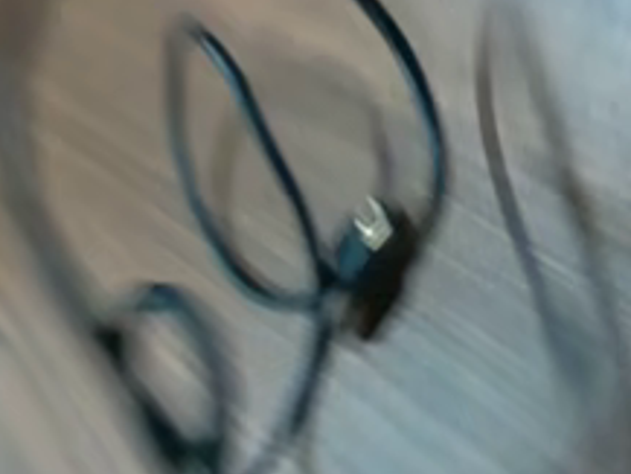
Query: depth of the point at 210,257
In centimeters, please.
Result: 38.8 centimeters.
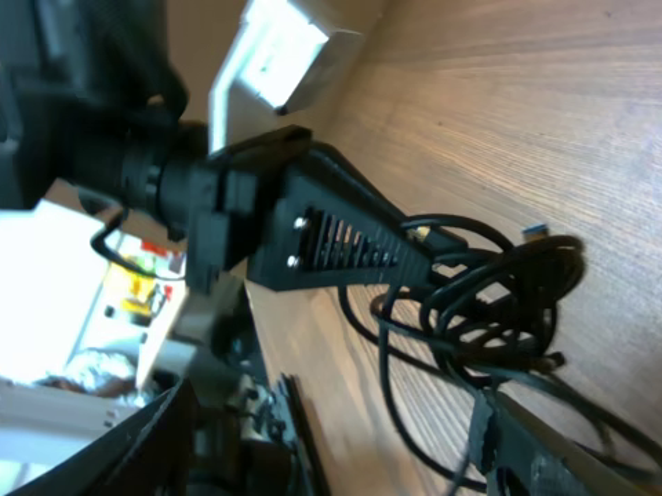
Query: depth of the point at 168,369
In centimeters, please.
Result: 259.4 centimeters.
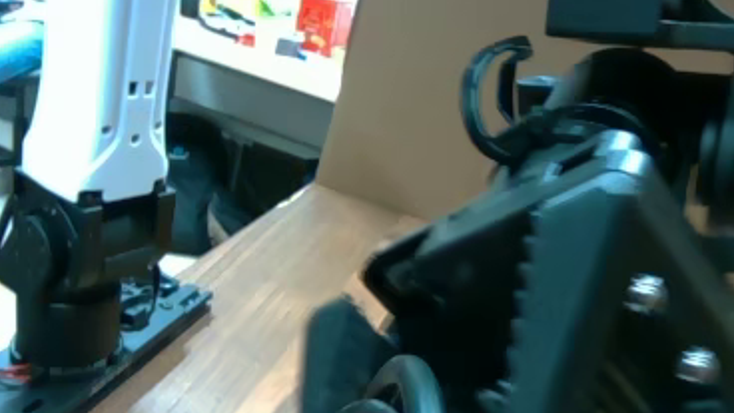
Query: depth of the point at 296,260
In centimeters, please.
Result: 73.0 centimeters.
